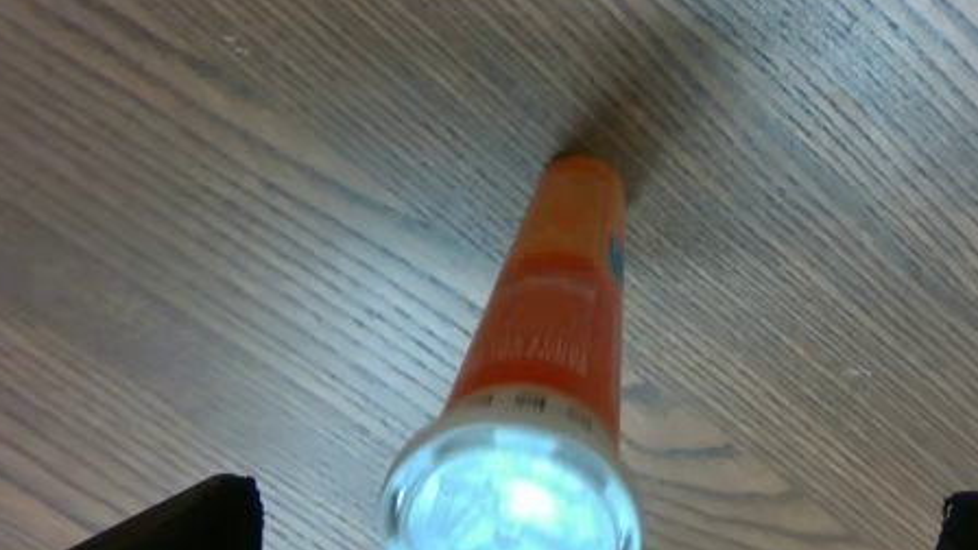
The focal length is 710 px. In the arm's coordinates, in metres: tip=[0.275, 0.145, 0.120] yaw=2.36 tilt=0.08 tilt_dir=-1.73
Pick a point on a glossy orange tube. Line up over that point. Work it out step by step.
Glossy orange tube: at (546, 341)
Going straight down, the gripper lands at: (590, 517)
Gap right in the picture ≈ -0.008 m
Gap up in the picture ≈ 0.016 m
Picture right, in the arm's axes = (cos(yaw), sin(yaw)) = (cos(2.36), sin(2.36)) = (-0.710, 0.704)
Picture up, in the arm's axes = (-sin(yaw), cos(yaw)) = (-0.704, -0.710)
Move = gap right × picture right + gap up × picture up = -0.008 × (-0.710, 0.704) + 0.016 × (-0.704, -0.710) = (-0.006, -0.017) m
New position = tip + move = (0.275, 0.145) + (-0.006, -0.017) = (0.269, 0.128) m
Length of the move = √((-0.006)² + (-0.017)²) = 0.018 m
Lined up before the move (within 0.02 m)? 0.018 < 0.02, so yes
